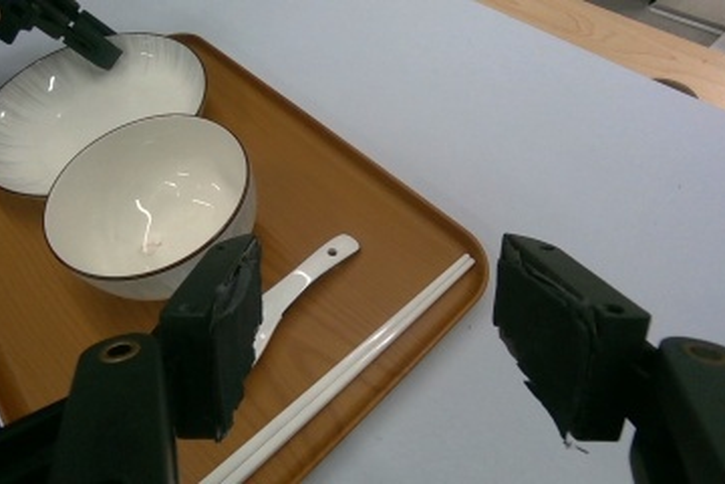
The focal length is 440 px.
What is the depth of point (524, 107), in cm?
34.3
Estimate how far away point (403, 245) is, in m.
0.281
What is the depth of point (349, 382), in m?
0.237
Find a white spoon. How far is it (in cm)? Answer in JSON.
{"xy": [278, 297], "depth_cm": 25.4}
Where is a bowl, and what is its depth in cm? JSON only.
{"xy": [152, 198], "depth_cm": 27.6}
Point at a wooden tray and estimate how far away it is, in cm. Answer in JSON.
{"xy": [35, 315], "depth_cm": 27.7}
